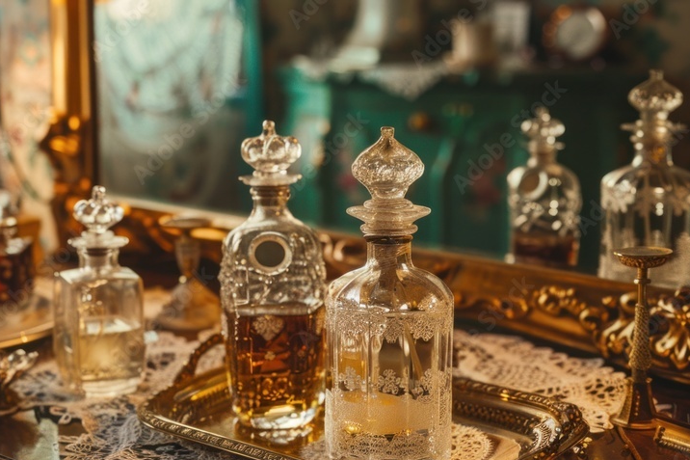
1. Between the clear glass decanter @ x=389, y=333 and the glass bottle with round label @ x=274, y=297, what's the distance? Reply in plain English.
A string stretched from the clear glass decanter @ x=389, y=333 to the glass bottle with round label @ x=274, y=297 would measure 135 millimetres.
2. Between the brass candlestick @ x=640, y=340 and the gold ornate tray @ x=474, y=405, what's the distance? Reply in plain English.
A string stretched from the brass candlestick @ x=640, y=340 to the gold ornate tray @ x=474, y=405 would measure 125 millimetres.
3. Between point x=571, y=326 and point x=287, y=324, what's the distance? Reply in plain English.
A string stretched from point x=571, y=326 to point x=287, y=324 would measure 288 millimetres.
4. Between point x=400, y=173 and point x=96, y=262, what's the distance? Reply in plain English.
A string stretched from point x=400, y=173 to point x=96, y=262 would measure 314 millimetres.
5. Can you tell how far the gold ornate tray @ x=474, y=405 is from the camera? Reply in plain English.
The gold ornate tray @ x=474, y=405 lies at roughly 1159 millimetres from the camera.
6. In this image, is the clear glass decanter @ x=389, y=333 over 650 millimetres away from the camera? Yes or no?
Yes
